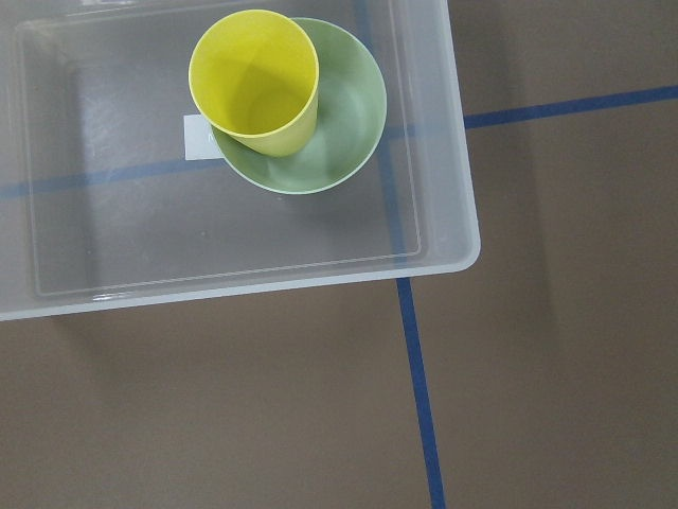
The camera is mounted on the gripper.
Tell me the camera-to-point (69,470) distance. 14 inches
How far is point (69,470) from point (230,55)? 12 inches
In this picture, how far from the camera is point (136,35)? 15 inches
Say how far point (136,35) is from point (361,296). 10 inches
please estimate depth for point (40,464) 14 inches
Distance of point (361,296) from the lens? 14 inches
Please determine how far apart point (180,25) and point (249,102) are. 3 inches
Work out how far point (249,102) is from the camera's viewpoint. 14 inches
